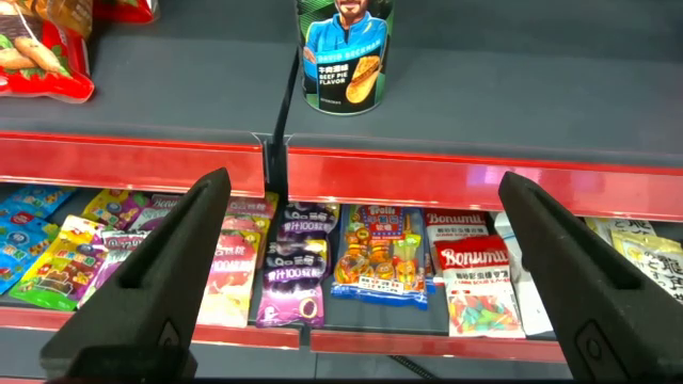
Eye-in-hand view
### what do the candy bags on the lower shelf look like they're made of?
They look like thin, glossy plastic film.

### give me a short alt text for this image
A gripper's two black fingers reach toward store shelves stocked with colorful snack and candy packages.

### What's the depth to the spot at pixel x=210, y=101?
27.3 centimeters

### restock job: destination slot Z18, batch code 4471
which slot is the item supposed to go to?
It should go to slot Z18.

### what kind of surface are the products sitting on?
dark grey store shelves

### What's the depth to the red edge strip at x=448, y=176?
24.4 centimeters

